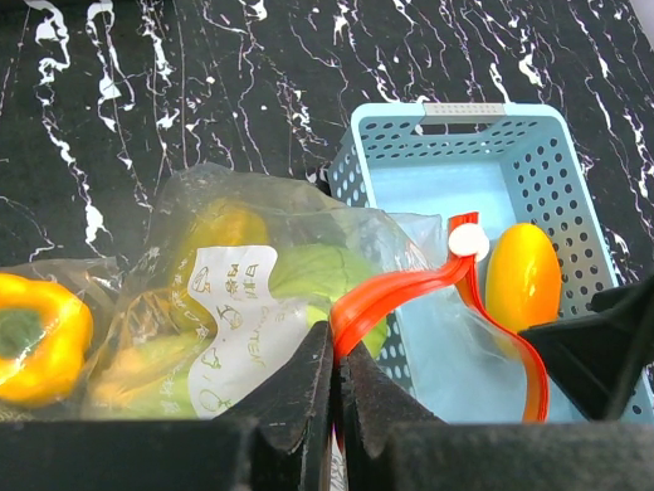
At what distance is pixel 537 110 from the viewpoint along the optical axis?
419mm

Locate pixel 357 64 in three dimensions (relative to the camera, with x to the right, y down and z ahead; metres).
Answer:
(0.030, -0.172, 0.480)

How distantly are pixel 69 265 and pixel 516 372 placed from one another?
1.227 feet

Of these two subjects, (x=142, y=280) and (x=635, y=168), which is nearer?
(x=142, y=280)

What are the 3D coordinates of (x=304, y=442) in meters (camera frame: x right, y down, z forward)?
(-0.003, 0.027, 0.065)

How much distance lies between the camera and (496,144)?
0.45m

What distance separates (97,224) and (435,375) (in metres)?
0.29

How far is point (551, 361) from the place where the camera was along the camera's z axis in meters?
0.29

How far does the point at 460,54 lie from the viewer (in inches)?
20.89

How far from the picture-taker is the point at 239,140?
0.41 m

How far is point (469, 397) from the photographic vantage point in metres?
0.41

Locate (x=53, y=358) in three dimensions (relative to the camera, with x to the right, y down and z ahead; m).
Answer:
(-0.143, 0.059, 0.257)

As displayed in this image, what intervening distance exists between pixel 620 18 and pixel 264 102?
52.5cm

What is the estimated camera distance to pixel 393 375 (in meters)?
0.34

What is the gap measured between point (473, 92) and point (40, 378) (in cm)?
46.4

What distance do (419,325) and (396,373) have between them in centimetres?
8.7

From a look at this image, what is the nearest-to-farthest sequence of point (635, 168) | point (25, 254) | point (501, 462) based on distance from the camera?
point (501, 462)
point (25, 254)
point (635, 168)

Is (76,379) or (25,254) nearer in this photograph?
(76,379)

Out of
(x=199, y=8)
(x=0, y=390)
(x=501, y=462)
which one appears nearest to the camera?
(x=501, y=462)

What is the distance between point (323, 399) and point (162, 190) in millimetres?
321

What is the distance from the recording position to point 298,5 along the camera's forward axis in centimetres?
47.6

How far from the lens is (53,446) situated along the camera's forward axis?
0.03m

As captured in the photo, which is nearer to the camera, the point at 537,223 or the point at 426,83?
the point at 537,223
